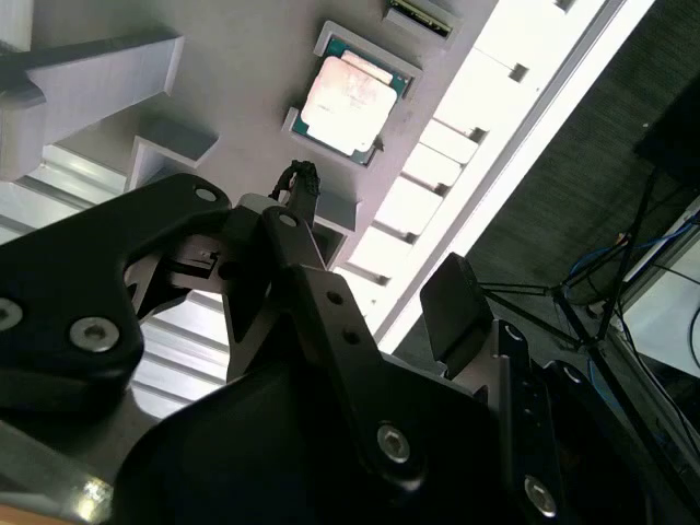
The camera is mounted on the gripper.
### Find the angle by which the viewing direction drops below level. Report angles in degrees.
56 degrees

